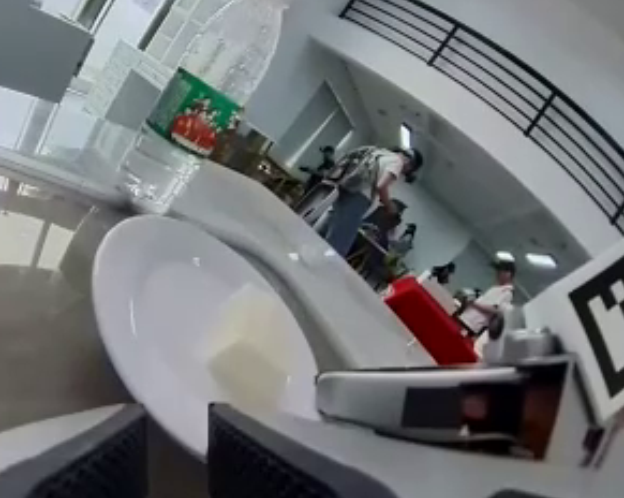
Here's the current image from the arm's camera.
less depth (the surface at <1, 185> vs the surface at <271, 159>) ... surface at <1, 185>
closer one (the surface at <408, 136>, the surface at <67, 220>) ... surface at <67, 220>
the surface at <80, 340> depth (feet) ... 0.4
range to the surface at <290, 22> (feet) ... 12.4
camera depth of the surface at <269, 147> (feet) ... 15.9
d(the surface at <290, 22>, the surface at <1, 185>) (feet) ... 15.2
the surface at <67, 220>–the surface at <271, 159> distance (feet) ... 17.4
